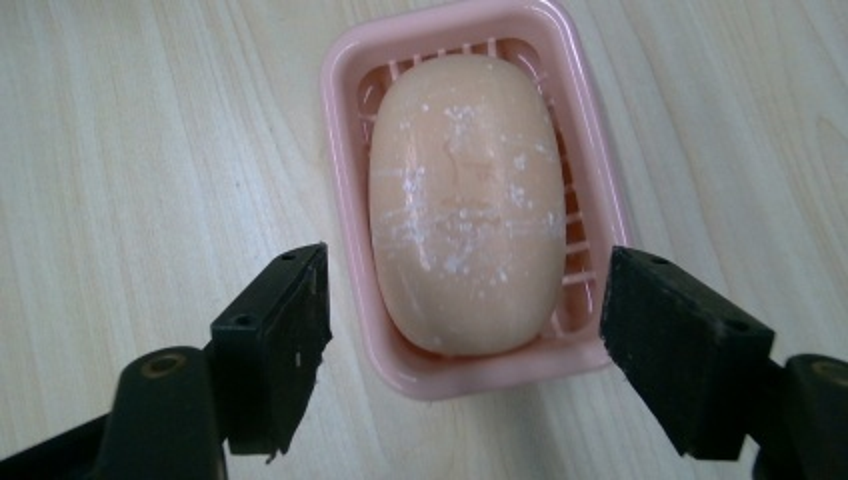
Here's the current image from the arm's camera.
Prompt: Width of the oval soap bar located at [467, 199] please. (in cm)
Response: Probably around 5.6 cm.

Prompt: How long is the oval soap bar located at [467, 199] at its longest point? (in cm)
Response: That's around 8.8 cm.

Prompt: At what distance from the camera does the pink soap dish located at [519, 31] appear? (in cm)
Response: Looks like 14.3 cm.

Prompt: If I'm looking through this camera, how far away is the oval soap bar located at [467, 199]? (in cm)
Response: About 12.1 cm from the camera.

